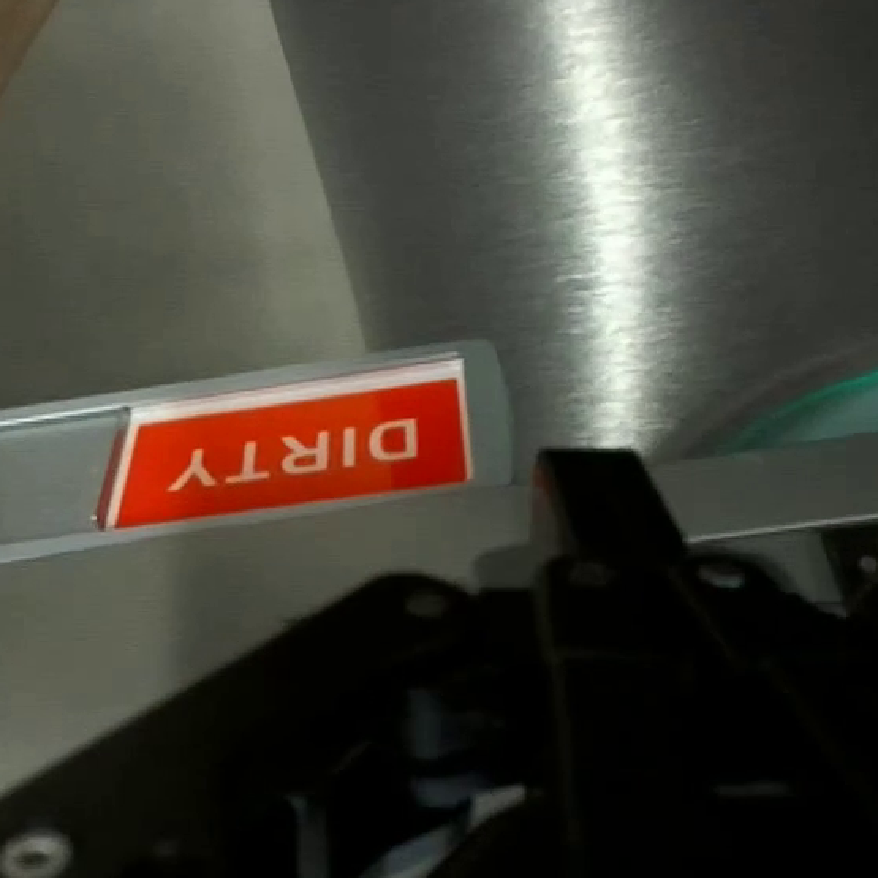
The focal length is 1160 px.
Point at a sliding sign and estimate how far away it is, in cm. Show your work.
Position in the image: (361, 435)
Edge pixels: (113, 469), (469, 419)
Size in pixels = sqrt((469 - 113)^2 + (469 - 419)^2) = 359 px
Actual size: about 7.9 cm
Distance = focal length * actual size / size in pixels = 1160 * 7.9 / 359 = 25.5 cm
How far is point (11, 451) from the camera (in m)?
0.269
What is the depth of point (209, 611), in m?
0.214
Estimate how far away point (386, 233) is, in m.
0.329
